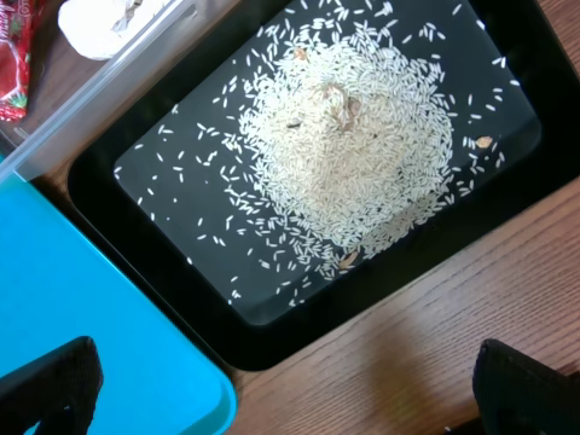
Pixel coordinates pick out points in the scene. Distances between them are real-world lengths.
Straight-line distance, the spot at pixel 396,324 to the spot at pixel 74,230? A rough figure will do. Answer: About 25 cm apart.
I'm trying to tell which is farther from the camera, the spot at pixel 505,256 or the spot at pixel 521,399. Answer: The spot at pixel 505,256 lies farther out.
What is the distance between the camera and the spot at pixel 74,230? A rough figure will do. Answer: The spot at pixel 74,230 sits about 28 cm away.
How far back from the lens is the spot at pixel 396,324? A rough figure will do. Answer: I'd estimate 30 cm.
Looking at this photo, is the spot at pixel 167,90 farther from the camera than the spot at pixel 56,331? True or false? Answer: False
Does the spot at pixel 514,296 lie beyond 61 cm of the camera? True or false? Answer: False
